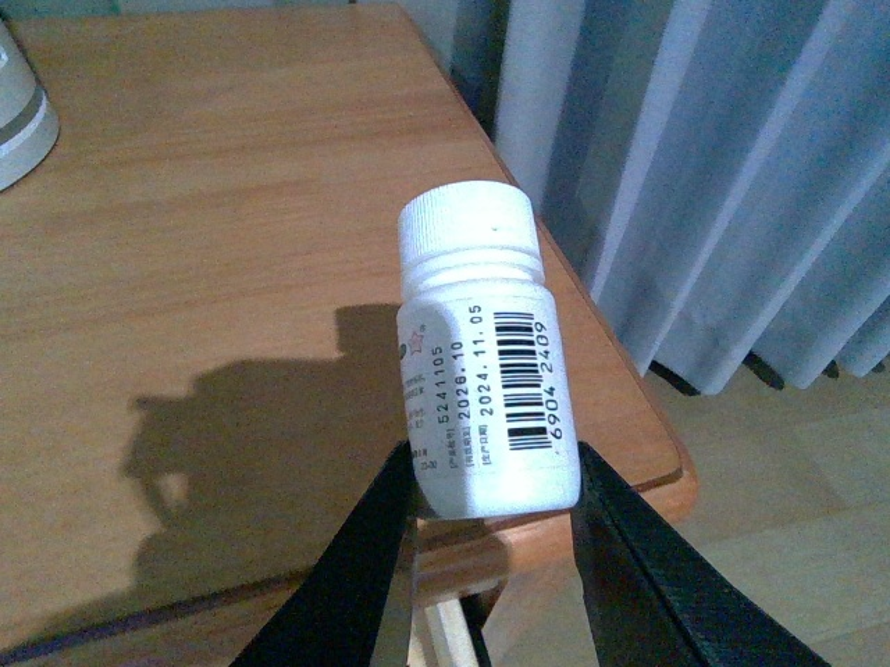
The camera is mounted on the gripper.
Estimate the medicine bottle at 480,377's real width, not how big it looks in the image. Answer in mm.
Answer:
27 mm
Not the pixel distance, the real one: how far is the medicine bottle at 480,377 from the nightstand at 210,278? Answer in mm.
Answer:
161 mm
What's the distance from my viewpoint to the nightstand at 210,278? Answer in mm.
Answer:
212 mm
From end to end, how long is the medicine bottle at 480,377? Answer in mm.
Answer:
56 mm
